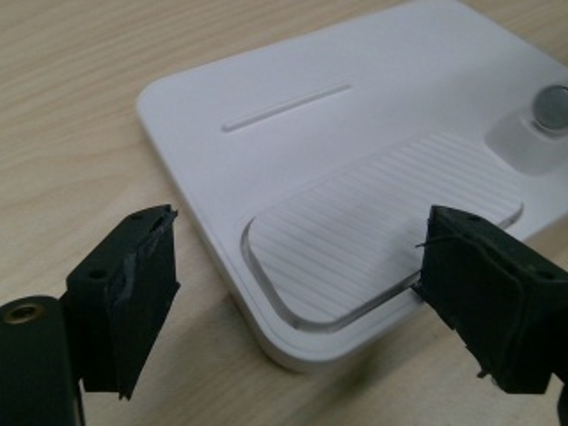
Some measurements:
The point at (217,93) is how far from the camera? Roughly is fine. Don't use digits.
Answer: Fifteen centimetres.
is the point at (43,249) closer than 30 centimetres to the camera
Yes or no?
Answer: Yes.
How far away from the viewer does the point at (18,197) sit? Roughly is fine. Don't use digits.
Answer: Thirteen centimetres.
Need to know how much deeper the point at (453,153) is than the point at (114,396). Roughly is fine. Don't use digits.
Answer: Three centimetres.
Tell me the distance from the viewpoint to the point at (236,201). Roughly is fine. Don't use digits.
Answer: Thirteen centimetres.
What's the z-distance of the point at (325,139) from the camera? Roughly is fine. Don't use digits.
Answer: Fifteen centimetres.
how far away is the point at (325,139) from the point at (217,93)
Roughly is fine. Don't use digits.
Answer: Five centimetres.
